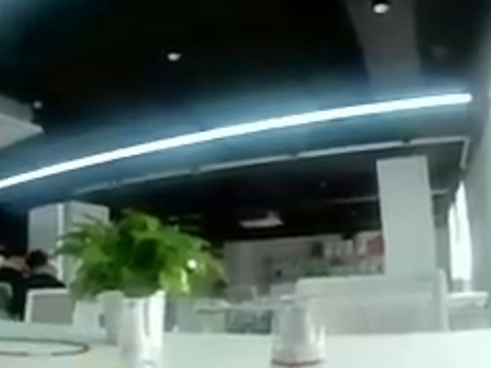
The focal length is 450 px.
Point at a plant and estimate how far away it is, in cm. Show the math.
Location: (136, 256)
Edge pixels: (141, 214), (141, 295)
Size in the image = 295 − 214 = 81 px
Real size ≈ 17.9 cm
Distance from the camera = focal length × real size ÷ size in the image = 450 × 17.9 ÷ 81 = 99.4 cm
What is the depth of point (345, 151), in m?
4.77
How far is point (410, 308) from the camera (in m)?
1.11
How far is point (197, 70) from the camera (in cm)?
331.8
